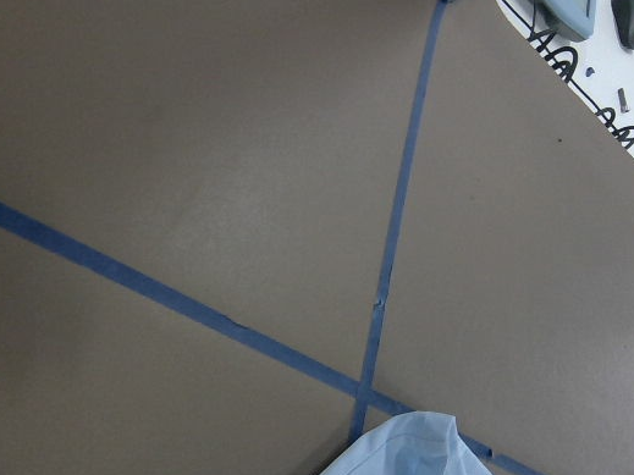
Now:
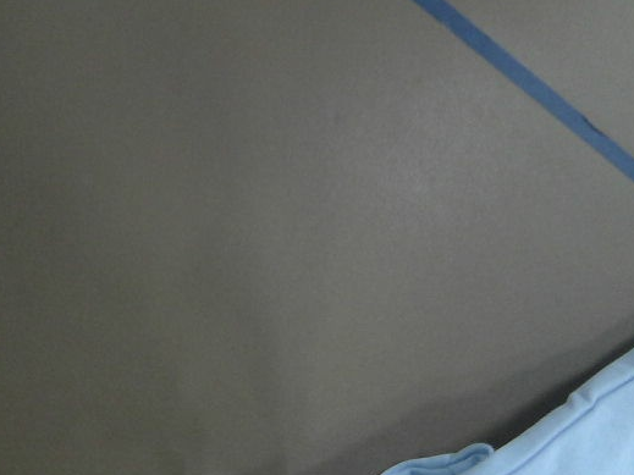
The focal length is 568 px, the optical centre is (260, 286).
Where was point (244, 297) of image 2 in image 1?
out of view
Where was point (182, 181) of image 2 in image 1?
out of view
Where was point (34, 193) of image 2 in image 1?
out of view
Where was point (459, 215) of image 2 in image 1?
[103, 454]
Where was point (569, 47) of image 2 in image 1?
[198, 275]
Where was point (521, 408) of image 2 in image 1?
out of view
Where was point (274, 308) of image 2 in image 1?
out of view
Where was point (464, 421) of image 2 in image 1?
out of view
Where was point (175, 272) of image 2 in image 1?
out of view
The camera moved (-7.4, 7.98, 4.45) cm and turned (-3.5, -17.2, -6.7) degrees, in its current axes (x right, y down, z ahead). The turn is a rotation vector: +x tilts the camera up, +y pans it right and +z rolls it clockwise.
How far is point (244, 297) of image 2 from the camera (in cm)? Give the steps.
Match in image 1: out of view, so can't triangulate
Depth ≈ 18.5 cm
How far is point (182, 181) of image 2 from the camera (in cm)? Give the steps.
Match in image 1: out of view, so can't triangulate
Depth ≈ 18.2 cm
